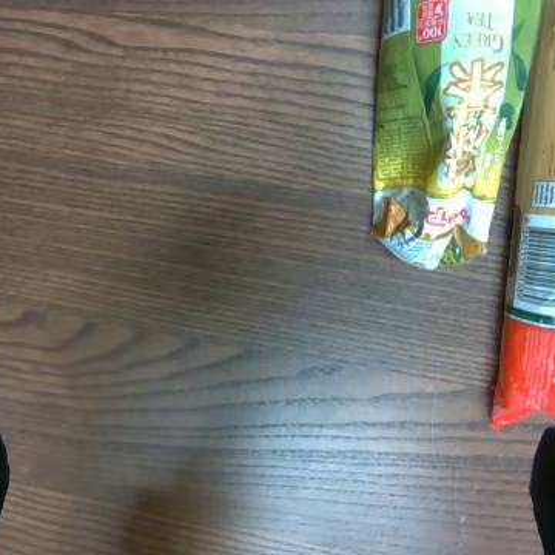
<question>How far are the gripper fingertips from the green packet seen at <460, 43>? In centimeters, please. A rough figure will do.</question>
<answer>About 17 centimeters from the green packet seen at <460, 43>.</answer>
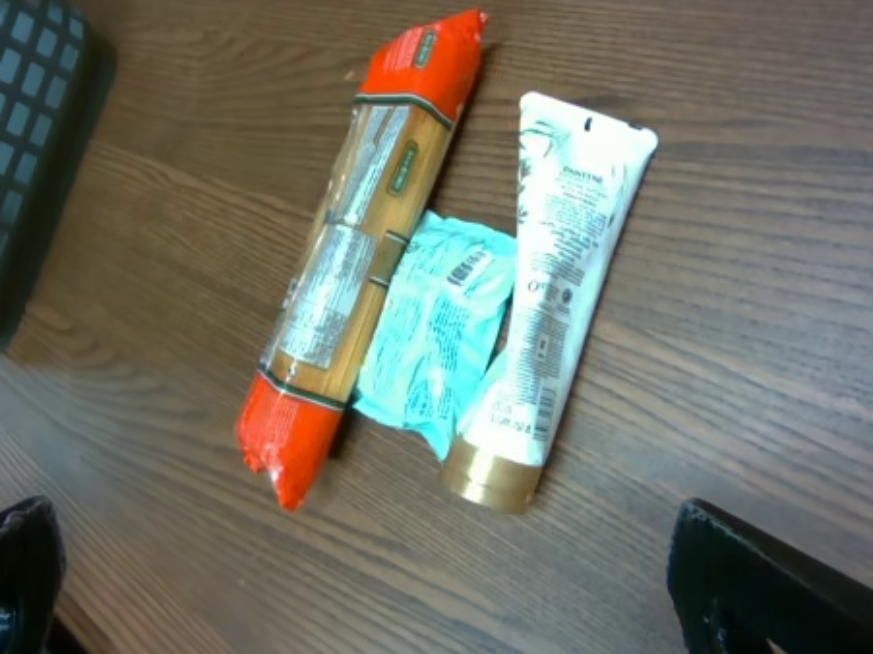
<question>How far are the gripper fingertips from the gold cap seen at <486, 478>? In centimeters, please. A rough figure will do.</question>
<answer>About 22 centimeters from the gold cap seen at <486, 478>.</answer>
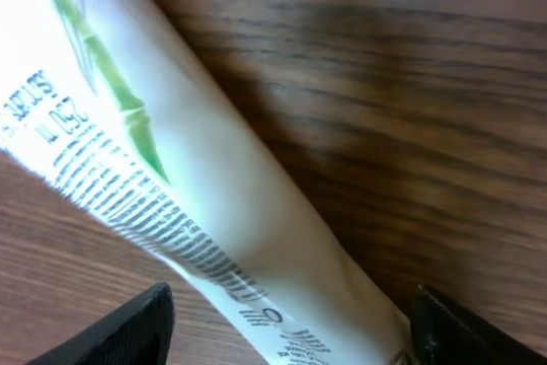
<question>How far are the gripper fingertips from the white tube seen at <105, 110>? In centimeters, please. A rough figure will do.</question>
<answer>About 7 centimeters from the white tube seen at <105, 110>.</answer>
